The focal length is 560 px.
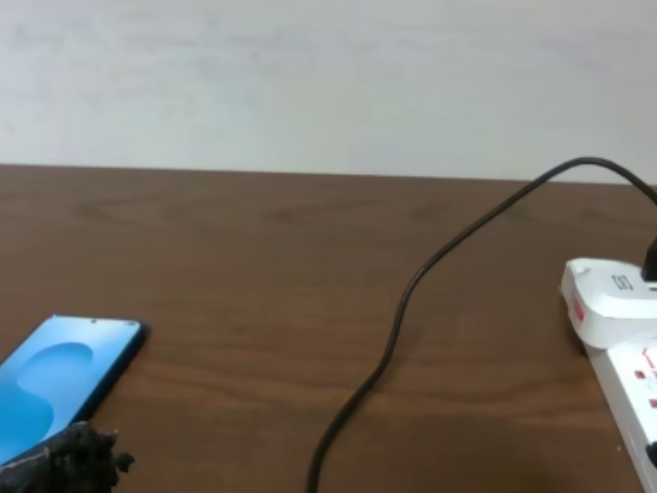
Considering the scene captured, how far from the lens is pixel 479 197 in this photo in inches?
21.98

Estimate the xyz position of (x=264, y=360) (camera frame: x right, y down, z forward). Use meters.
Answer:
(-0.041, 0.074, 0.361)

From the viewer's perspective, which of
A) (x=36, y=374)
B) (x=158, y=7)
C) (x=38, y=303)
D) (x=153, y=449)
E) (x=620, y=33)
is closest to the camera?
(x=153, y=449)

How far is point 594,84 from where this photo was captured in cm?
52.9

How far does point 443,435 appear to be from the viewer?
301 mm

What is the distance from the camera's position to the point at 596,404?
314 millimetres

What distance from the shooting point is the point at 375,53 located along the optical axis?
54.7 cm

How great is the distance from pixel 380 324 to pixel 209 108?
0.34 m

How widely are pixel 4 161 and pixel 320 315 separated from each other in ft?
1.59

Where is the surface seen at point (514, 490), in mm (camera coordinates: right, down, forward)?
(93, 122, 269)

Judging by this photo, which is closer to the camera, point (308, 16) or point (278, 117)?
point (308, 16)

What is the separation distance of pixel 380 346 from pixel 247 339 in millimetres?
90

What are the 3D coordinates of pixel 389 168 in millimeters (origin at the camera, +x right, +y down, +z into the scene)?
(67, -84, 604)

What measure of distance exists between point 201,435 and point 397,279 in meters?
0.20

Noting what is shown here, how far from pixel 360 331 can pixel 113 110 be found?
403 mm

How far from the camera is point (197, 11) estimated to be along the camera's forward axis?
55.4 centimetres

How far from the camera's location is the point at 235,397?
33.3 cm

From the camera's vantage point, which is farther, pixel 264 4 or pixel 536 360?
pixel 264 4

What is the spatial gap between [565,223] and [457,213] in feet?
0.33

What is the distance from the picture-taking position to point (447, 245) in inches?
18.43

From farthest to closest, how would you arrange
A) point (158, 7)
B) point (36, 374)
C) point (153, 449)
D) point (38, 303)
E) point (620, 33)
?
point (158, 7)
point (620, 33)
point (38, 303)
point (36, 374)
point (153, 449)

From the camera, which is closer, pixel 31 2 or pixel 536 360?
pixel 536 360

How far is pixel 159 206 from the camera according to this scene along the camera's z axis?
56.3 cm
